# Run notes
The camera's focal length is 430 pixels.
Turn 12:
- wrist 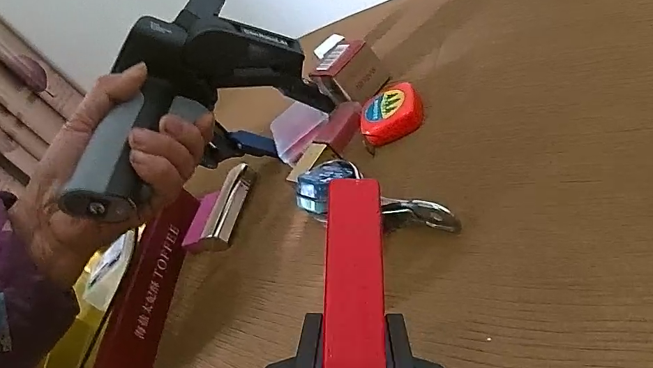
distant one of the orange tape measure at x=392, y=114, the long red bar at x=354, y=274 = The orange tape measure.
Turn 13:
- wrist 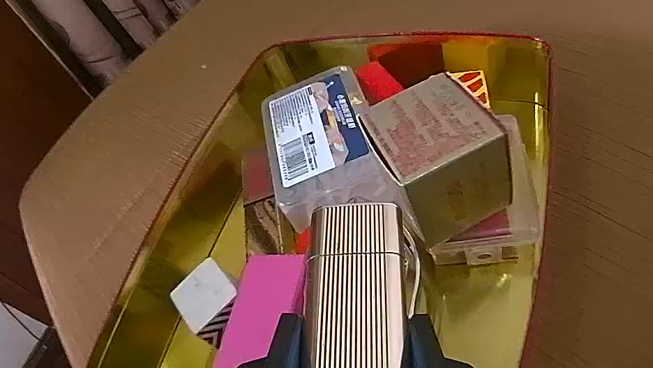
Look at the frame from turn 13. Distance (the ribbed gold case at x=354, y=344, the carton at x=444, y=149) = 7.5 cm.
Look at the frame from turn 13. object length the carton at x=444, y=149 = 5.9 cm.
